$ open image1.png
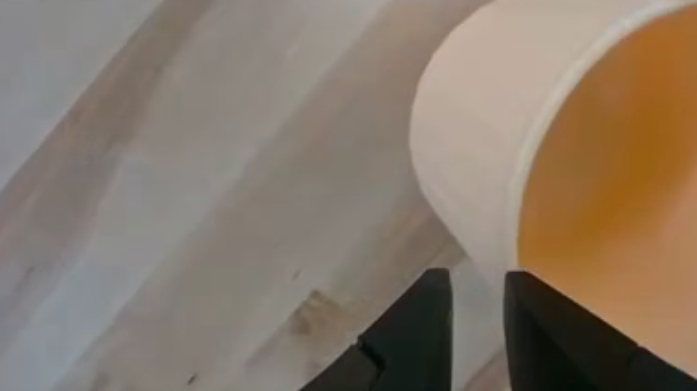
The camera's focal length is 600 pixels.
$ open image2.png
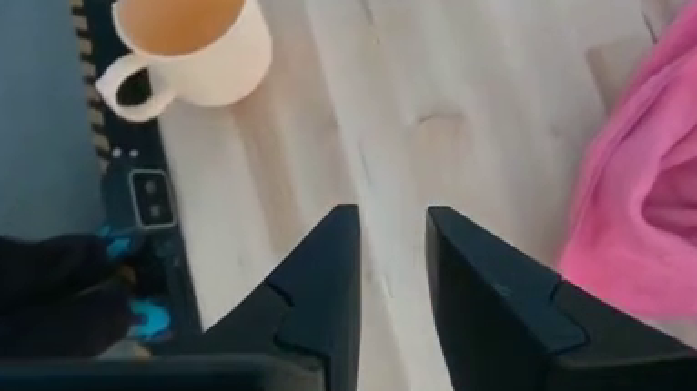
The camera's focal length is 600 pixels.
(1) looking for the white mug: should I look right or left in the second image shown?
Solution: left
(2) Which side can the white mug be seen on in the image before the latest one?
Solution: right
